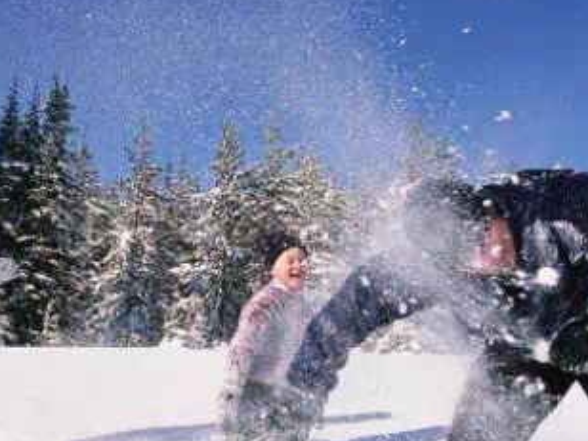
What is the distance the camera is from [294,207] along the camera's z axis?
109 feet

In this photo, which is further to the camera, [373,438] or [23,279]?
[23,279]

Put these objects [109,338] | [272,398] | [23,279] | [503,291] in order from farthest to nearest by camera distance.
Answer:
[109,338] → [23,279] → [272,398] → [503,291]

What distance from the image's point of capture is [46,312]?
25552 millimetres

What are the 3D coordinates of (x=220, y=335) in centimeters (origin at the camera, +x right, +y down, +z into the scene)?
(-341, 531, 3215)

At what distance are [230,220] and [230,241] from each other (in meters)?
1.03

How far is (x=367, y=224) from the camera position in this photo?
4.95m

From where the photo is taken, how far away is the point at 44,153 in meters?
26.9

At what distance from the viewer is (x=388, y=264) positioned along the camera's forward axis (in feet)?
9.41

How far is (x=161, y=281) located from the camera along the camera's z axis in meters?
33.7

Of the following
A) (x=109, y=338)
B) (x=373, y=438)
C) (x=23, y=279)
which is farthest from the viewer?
(x=109, y=338)

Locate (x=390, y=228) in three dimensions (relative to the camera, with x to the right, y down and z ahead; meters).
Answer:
(0.39, 0.04, 2.93)

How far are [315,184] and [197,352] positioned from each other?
22.6m

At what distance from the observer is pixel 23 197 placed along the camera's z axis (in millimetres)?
26668

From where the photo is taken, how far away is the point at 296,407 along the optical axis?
314 centimetres

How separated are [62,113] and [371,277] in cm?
2774

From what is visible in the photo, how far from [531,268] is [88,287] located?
105ft

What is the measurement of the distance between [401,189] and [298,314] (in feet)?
4.04

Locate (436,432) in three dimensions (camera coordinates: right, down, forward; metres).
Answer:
(1.06, 1.60, 5.25)

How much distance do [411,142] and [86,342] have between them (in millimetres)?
28400

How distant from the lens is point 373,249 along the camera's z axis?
340 centimetres

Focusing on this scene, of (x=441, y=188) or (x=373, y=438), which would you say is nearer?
(x=441, y=188)

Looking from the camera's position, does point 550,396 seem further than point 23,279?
No
